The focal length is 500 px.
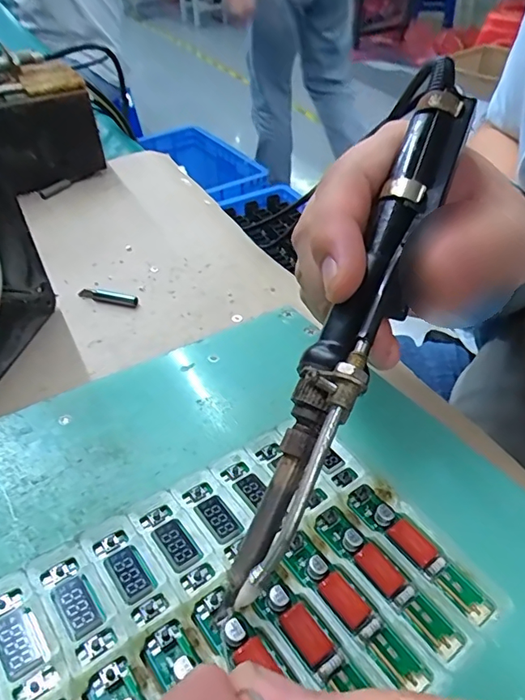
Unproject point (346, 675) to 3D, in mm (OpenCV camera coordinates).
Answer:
(24, 93, 145)

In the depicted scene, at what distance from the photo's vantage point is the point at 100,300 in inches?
12.29

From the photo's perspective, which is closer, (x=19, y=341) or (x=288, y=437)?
(x=288, y=437)

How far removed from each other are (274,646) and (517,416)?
0.699ft

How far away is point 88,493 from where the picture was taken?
6.90 inches

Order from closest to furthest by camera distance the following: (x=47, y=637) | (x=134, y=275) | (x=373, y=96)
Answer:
1. (x=47, y=637)
2. (x=134, y=275)
3. (x=373, y=96)

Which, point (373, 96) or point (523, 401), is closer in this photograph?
point (523, 401)

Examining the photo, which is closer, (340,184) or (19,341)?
(340,184)

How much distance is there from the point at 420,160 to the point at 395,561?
0.456ft

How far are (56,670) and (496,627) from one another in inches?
5.08

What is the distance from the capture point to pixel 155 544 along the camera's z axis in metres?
0.165

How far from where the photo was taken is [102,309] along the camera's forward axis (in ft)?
1.010

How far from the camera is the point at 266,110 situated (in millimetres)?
1624

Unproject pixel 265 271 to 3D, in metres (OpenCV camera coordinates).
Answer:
(0.002, -0.052, 0.330)

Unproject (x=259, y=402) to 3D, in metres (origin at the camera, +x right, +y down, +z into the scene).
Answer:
(-0.001, 0.023, 0.217)

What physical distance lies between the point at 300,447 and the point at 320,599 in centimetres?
4.8

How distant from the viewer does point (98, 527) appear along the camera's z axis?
0.167 metres

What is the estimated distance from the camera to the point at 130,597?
15.2 cm

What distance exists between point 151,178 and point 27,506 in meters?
0.339

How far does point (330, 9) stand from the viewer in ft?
4.893

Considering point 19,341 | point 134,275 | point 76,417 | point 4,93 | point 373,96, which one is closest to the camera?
point 76,417

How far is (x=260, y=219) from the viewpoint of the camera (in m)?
1.195

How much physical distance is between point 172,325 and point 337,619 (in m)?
0.188
